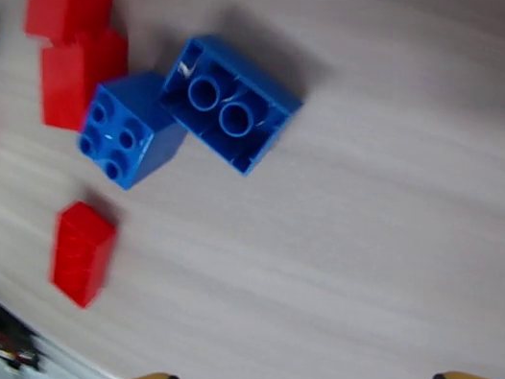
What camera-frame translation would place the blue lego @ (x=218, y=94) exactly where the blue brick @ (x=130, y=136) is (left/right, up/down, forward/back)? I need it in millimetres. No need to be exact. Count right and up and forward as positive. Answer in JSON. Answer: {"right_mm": -35, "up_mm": -14, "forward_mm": -1}
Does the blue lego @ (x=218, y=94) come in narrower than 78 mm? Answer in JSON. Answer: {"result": true}
